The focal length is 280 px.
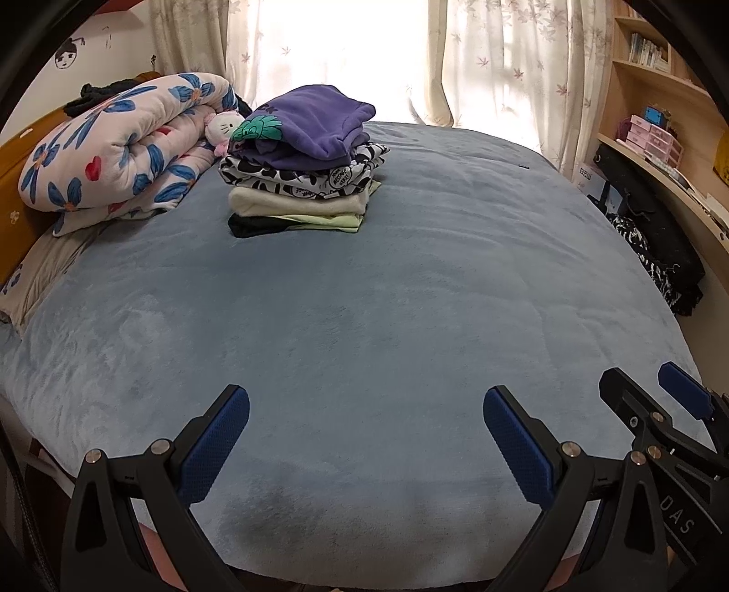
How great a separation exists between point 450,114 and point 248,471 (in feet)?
4.783

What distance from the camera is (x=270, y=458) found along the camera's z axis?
243mm

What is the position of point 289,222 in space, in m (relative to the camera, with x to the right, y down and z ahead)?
(-0.143, -0.170, 0.518)

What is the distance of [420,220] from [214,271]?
407 millimetres

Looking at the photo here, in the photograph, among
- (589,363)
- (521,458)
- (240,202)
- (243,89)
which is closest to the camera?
(521,458)

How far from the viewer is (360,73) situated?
0.939 metres

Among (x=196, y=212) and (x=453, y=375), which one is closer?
(x=453, y=375)

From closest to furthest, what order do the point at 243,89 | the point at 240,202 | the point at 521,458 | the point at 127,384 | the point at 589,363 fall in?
the point at 521,458 → the point at 127,384 → the point at 589,363 → the point at 240,202 → the point at 243,89

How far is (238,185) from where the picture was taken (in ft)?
1.501

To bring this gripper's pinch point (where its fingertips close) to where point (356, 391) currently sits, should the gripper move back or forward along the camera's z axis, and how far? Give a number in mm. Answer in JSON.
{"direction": "forward", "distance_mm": 172}

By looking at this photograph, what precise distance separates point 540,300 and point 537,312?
0.032 metres

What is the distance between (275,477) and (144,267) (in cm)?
49.0

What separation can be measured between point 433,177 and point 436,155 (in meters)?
0.193

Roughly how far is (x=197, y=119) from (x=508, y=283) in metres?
1.005

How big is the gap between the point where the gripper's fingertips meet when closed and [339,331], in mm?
230

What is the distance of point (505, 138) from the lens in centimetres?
109.3

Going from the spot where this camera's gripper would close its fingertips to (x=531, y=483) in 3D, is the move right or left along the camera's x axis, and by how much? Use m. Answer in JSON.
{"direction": "right", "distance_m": 0.054}

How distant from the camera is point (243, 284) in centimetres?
41.2

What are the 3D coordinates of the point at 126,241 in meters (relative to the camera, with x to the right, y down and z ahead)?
(-0.605, -0.173, 0.514)

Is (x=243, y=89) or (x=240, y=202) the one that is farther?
(x=243, y=89)

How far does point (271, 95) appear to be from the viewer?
1003 mm

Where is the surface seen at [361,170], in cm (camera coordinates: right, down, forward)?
(-0.3, -24.5, 45.5)

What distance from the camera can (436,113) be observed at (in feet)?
3.456

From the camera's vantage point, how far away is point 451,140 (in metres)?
0.942

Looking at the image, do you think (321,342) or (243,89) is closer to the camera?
(321,342)

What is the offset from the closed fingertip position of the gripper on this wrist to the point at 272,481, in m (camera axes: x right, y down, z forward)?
(-0.088, 0.133, 0.096)

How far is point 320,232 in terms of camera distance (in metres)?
0.512
